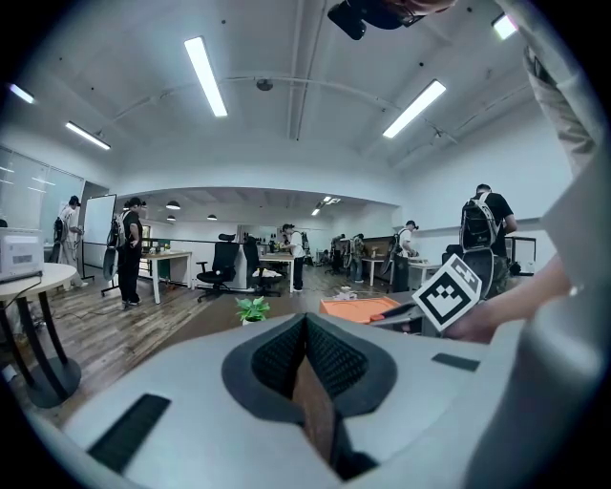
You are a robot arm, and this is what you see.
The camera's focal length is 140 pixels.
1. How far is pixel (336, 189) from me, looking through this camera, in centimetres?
Maybe 301.9 cm.
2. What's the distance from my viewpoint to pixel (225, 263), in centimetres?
239.6 cm or so.
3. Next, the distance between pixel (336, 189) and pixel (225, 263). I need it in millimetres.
2689 mm
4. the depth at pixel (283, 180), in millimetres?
Roughly 2852 mm from the viewpoint.
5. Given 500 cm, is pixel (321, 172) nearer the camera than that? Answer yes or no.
yes
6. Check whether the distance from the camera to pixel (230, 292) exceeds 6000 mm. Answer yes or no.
no
